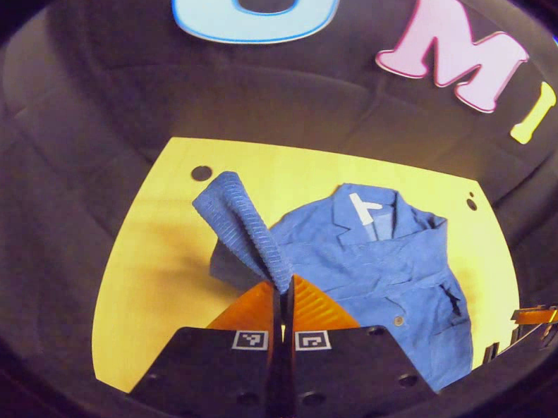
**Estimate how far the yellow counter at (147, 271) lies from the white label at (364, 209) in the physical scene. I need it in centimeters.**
48.3 cm

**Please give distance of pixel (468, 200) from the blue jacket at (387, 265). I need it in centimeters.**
49.6 cm

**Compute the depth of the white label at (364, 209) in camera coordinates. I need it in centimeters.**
48.4 cm

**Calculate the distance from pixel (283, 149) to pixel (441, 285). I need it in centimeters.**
55.2 cm

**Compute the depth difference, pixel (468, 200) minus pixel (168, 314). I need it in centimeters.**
24.2 cm

